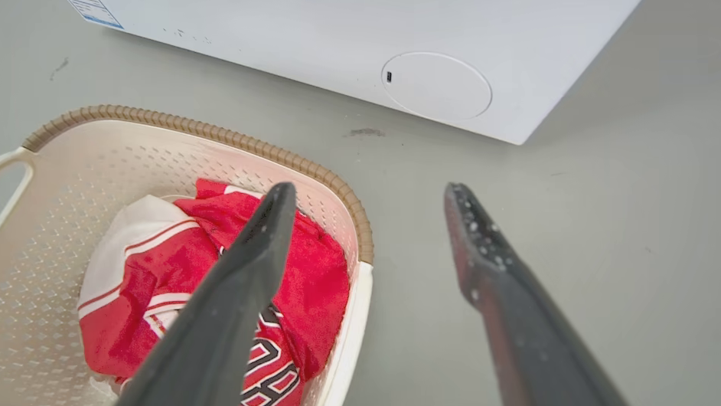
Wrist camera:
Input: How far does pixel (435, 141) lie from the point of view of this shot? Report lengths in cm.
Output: It's 45.4cm away.
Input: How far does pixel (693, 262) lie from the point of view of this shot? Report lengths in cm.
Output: It's 39.8cm away.
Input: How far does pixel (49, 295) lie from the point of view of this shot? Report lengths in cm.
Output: It's 35.6cm away.
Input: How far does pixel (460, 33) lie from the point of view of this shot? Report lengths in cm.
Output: It's 30.5cm away.
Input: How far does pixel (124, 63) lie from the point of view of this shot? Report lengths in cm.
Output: It's 50.4cm away.
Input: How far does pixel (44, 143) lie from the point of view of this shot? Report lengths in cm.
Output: It's 32.1cm away.
